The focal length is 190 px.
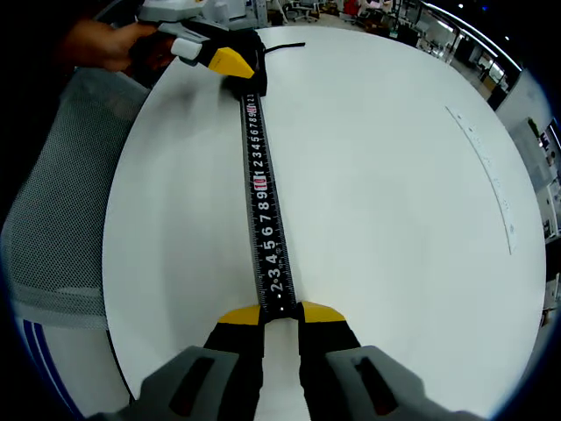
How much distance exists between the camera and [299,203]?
149mm

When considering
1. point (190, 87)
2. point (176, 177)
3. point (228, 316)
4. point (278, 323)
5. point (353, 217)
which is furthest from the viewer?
point (190, 87)

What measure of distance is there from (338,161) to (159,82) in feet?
1.375

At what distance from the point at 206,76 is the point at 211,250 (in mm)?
295

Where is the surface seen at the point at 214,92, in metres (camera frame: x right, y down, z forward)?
(-0.100, -0.180, 0.210)

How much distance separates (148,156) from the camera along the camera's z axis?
17.9 cm

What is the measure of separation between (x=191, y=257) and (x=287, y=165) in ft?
0.378

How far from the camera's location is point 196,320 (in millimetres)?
121

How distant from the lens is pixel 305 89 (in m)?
0.200

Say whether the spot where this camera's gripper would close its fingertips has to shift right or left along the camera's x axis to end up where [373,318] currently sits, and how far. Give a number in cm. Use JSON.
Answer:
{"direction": "right", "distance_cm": 6.7}

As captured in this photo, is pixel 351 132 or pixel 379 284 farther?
pixel 351 132

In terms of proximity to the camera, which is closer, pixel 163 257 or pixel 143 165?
pixel 163 257

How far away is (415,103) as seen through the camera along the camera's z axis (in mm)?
198

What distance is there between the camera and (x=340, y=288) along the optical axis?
127 mm

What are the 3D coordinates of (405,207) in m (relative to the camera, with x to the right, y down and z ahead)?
(0.113, -0.009, 0.145)

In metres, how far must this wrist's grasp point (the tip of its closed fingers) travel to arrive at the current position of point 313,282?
0.023

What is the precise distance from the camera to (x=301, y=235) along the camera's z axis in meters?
0.141

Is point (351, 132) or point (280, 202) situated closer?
point (280, 202)

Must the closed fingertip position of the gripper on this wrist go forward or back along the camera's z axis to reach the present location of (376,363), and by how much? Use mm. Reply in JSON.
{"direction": "back", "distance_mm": 81}

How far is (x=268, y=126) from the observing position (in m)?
0.178

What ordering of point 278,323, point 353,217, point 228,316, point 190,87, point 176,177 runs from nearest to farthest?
point 228,316 < point 278,323 < point 353,217 < point 176,177 < point 190,87

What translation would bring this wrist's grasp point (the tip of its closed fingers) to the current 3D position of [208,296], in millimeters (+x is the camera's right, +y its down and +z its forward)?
(-63, 1, 3)

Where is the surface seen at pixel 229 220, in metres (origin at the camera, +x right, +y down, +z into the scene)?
(-0.044, 0.003, 0.147)

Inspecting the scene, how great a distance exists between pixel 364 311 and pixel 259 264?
0.089 metres

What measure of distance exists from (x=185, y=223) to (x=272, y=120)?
0.137m

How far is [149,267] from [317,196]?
16.8 centimetres

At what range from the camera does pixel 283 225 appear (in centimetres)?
14.4
